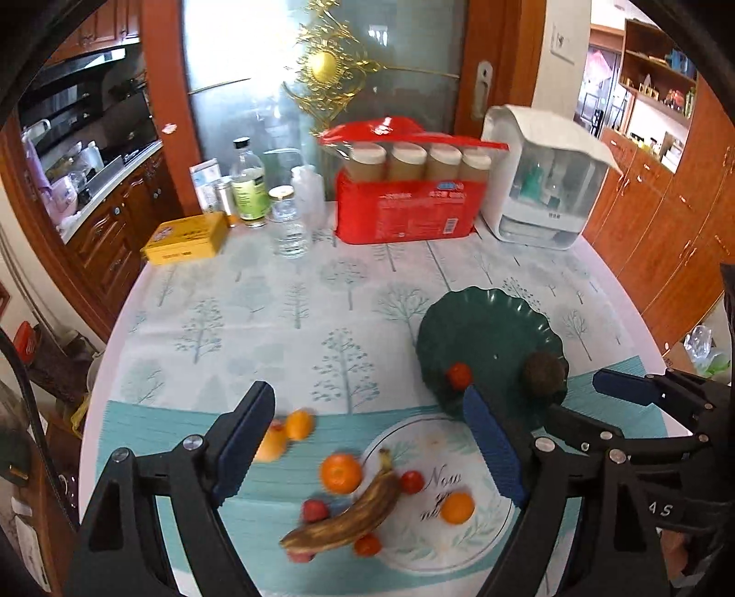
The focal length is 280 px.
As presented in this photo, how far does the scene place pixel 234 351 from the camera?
0.378 metres

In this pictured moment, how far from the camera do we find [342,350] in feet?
1.275

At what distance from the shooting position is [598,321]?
1.414 feet

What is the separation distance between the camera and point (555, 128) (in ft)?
1.166

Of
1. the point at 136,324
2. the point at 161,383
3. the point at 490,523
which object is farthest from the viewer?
the point at 136,324

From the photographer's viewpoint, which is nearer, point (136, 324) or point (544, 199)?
point (136, 324)

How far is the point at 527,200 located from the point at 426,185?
228mm

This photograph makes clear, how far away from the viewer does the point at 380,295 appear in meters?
0.453

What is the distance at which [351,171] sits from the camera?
40.1 centimetres

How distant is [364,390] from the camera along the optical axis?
1.155 ft

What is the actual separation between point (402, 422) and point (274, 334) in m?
0.219

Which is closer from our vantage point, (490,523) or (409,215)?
(490,523)

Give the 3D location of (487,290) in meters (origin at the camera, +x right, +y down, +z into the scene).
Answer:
(0.199, -0.034, 0.435)

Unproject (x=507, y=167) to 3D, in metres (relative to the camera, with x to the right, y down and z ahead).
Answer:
(0.273, -0.276, 0.443)

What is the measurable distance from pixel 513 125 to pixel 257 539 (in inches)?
28.90

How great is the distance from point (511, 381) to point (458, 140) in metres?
0.390

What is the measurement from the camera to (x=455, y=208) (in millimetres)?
484
